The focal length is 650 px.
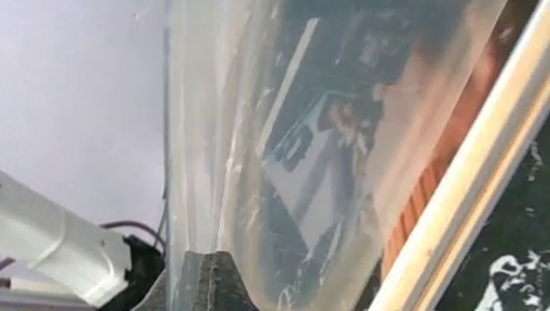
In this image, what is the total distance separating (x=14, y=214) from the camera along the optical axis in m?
0.556

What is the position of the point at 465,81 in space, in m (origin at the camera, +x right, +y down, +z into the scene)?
(0.127, -0.049, 0.448)

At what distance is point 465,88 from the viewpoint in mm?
438

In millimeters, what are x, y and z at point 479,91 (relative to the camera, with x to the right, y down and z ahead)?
(128, -40, 421)

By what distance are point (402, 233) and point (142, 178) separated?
593 mm

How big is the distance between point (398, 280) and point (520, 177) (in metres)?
0.115

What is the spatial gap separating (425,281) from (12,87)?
2.130ft

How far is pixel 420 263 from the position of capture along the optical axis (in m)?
0.430

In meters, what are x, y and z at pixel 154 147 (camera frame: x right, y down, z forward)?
(-0.181, -0.012, 0.963)

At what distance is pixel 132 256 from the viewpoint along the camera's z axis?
0.641 m

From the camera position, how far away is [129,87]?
2.970 ft

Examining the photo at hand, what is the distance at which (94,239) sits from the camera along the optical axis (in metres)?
0.616

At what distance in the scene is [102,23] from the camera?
0.853 metres

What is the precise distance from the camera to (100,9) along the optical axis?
0.843 metres

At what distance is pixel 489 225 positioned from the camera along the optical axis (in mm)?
396
